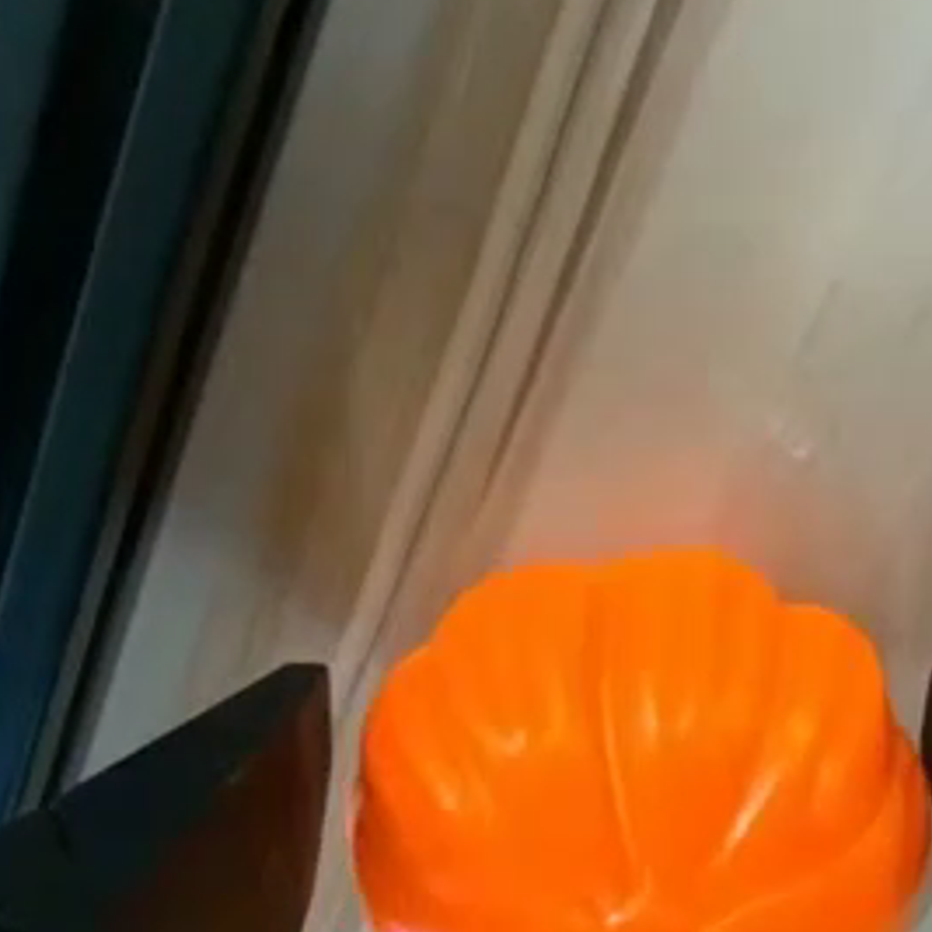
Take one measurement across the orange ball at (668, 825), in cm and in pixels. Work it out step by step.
Actual size: about 5.0 cm
Edge pixels: (353, 851), (927, 805)
Size in pixels = sqrt((927 - 353)^2 + (851 - 805)^2) = 576 px
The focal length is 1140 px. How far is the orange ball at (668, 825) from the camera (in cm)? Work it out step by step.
Depth = focal length * actual size / size in pixels = 1140 * 5.0 / 576 = 9.9 cm
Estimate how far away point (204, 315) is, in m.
0.104
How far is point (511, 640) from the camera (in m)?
0.098
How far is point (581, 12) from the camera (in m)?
0.095
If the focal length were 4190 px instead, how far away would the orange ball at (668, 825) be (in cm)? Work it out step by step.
Depth = focal length * actual size / size in pixels = 4190 * 5.0 / 576 = 36.4 cm
